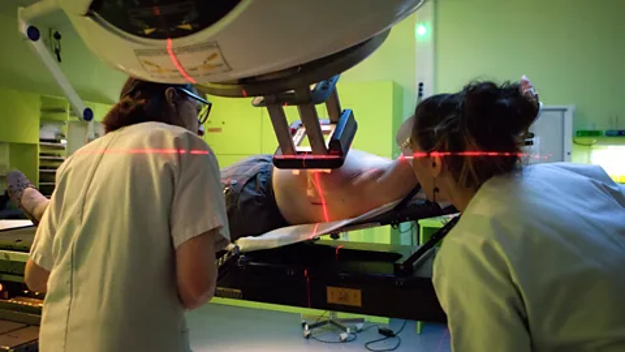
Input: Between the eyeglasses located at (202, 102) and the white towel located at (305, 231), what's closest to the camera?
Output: the eyeglasses
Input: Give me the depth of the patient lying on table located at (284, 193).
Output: 2.9 m
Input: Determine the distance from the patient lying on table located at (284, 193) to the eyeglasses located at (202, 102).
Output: 0.6 m
